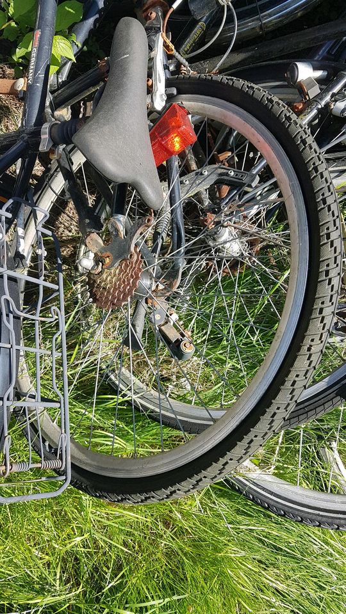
In person, which is bigger, the red rear reflector at (x=172, y=133) or the bicycle saddle at (x=125, y=119)?
A: the red rear reflector B: the bicycle saddle
Answer: B: the bicycle saddle
Straight-line distance, the bicycle saddle at (x=125, y=119) to the red rear reflector at (x=172, y=133)?
A: 114 mm B: 184 mm
Answer: A: 114 mm
